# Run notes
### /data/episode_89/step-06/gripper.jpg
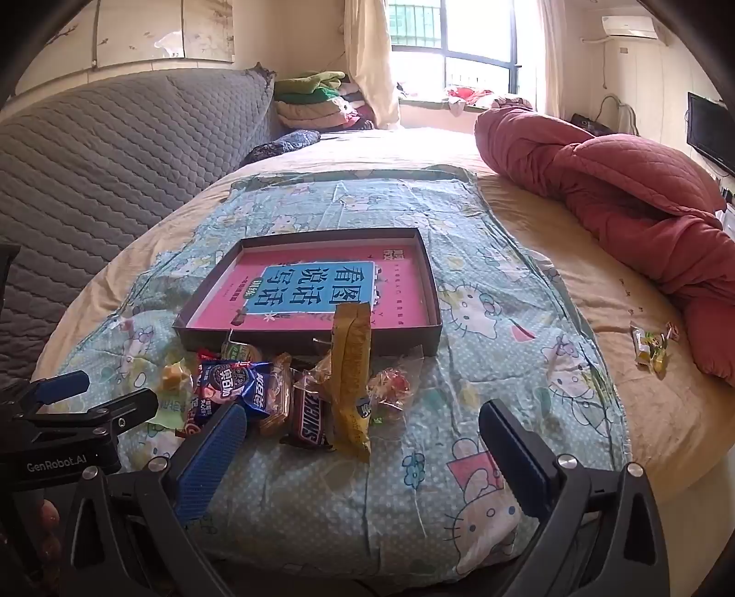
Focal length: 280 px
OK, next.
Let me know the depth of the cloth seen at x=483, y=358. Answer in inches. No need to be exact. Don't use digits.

ten inches

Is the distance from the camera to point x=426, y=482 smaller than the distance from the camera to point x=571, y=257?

yes

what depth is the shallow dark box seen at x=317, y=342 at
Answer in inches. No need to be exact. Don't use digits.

ten inches

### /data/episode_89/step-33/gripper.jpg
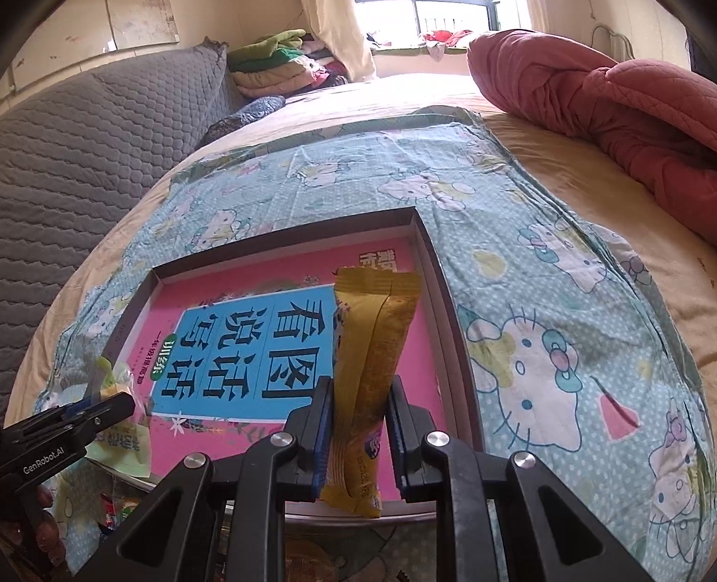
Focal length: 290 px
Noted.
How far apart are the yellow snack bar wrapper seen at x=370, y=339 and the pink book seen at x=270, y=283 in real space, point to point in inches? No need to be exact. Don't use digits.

seven inches

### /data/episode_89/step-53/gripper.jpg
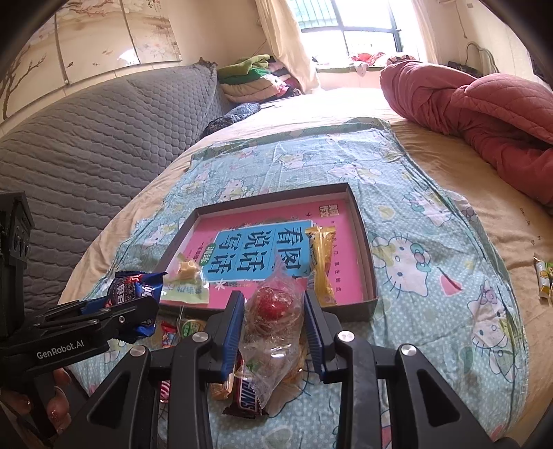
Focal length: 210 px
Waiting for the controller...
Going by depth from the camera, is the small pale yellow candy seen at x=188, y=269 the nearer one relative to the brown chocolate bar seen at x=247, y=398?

no

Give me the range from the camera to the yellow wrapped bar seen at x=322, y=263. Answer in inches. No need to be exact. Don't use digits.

nine inches

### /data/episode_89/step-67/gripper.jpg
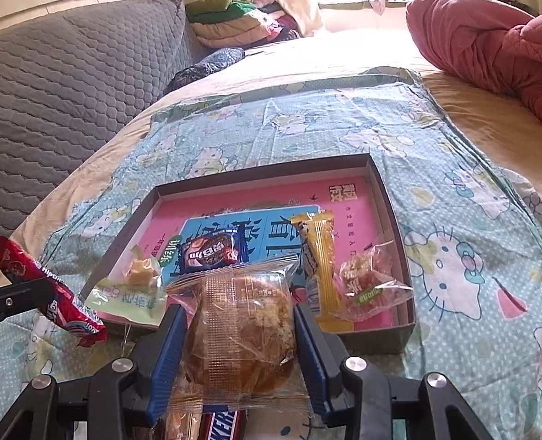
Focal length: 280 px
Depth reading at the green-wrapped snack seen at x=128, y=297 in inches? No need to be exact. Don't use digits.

ten inches

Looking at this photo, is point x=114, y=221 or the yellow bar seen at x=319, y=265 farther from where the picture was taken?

point x=114, y=221

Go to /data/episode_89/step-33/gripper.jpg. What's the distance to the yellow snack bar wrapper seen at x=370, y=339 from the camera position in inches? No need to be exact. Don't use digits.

four inches

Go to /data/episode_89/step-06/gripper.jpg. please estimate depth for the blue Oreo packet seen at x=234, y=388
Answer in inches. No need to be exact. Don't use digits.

eight inches

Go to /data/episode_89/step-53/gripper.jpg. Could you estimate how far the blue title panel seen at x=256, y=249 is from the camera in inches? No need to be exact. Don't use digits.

twelve inches

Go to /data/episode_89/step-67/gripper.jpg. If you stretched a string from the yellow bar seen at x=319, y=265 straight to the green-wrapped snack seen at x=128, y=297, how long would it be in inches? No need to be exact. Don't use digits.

seven inches

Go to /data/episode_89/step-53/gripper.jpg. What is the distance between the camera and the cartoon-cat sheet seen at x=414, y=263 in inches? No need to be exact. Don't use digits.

nine inches

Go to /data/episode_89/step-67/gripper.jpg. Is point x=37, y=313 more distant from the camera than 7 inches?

yes

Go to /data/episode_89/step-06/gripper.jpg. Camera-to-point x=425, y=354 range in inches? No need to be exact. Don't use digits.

eleven inches

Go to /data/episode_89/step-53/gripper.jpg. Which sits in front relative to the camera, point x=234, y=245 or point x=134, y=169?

point x=234, y=245

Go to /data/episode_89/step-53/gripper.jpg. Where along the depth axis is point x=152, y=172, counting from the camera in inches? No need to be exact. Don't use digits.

thirty-one inches

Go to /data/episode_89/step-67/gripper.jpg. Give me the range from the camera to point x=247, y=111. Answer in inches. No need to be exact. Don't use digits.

twenty-four inches

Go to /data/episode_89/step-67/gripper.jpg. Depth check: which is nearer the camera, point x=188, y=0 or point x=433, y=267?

point x=433, y=267

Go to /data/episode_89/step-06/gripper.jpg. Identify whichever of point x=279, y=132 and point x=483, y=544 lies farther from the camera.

point x=279, y=132

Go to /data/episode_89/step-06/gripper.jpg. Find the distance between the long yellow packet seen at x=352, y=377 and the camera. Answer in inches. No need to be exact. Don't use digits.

eight inches

